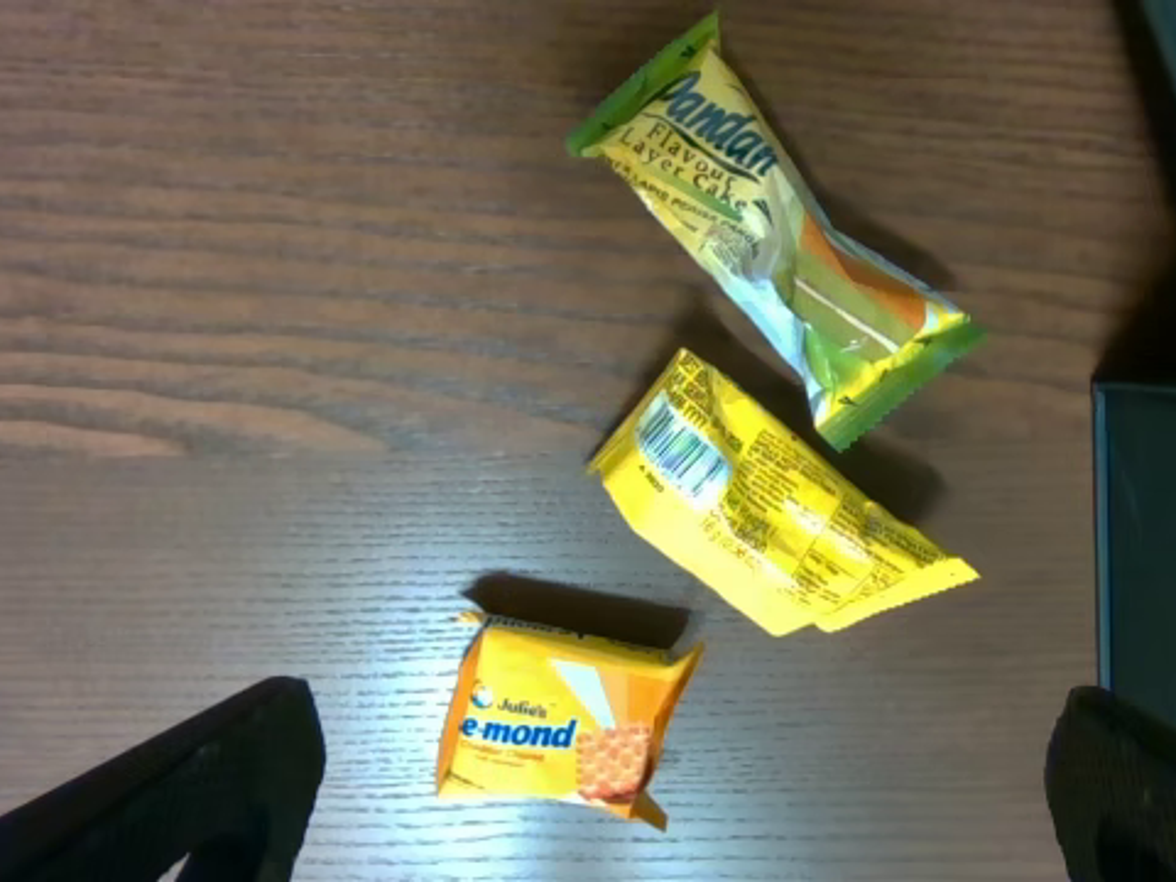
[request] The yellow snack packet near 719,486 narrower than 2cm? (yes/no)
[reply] no
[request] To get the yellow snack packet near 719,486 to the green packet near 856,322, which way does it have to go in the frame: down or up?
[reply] up
